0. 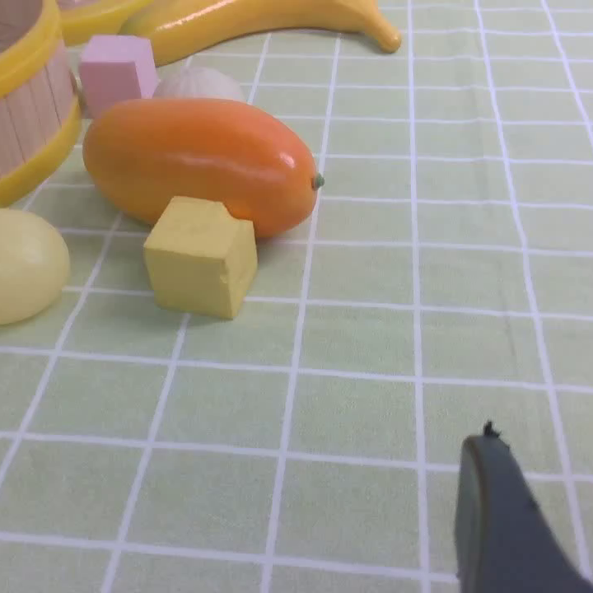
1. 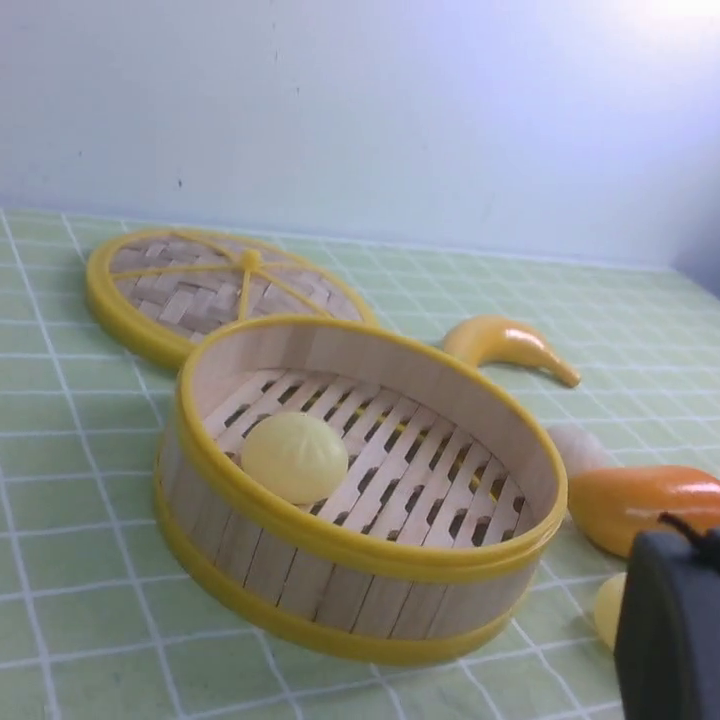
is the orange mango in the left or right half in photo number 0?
left
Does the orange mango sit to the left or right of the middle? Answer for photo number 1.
right
